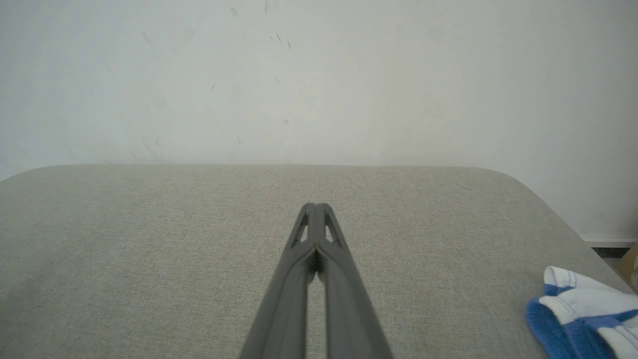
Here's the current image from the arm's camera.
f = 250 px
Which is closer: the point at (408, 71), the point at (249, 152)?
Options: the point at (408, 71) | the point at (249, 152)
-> the point at (408, 71)
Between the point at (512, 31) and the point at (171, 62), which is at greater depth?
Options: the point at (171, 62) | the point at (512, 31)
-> the point at (171, 62)
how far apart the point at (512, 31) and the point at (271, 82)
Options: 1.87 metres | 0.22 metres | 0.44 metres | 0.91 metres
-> 0.44 metres
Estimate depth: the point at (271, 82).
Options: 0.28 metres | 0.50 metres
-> 0.50 metres
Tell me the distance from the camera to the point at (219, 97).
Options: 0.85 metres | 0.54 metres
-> 0.54 metres
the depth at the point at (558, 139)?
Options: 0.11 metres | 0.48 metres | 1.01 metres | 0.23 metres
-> 0.48 metres
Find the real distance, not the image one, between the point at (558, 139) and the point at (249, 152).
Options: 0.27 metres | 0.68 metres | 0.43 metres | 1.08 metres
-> 0.68 metres
